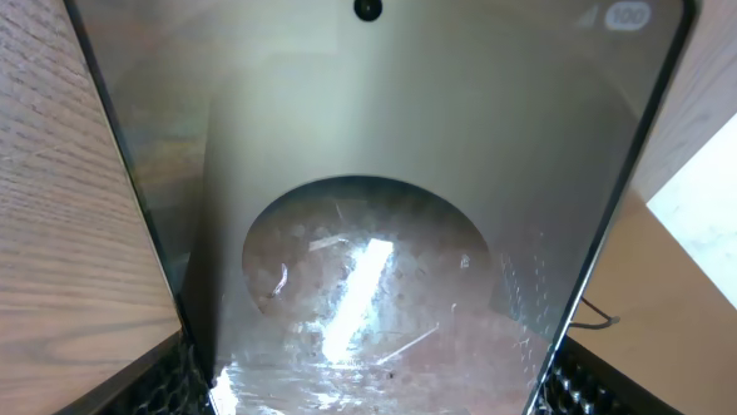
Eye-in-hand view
- Of the phone at (379, 221) and the spot at (41, 183), which sits deeper in the scene?
- Probably the spot at (41, 183).
- Say the depth of the spot at (397, 287). Measure in centimeters. Roughly is fine.
- The spot at (397, 287) sits about 8 cm away.
- Checking: how far is the spot at (397, 287) from the spot at (100, 137) (centimeters)? Roughly is fine.
- Around 10 cm.
- At what distance from the camera does the spot at (100, 137) appear (centimeters)? Roughly is fine.
- 12 cm, roughly.
- i need the depth for the spot at (381, 191)
Measure in centimeters. Roughly is fine.
- The spot at (381, 191) sits about 8 cm away.
- Find which of the spot at (20, 117) and the spot at (384, 218) lies farther from the camera.
- The spot at (20, 117) is deeper.
- What distance is the spot at (509, 385) from the camera at (centimeters)? Roughly is fine.
- That's 9 cm.
- dist the spot at (509, 385) to the phone at (379, 221) (centimeters)? Roughly is fine.
- It's about 5 cm.
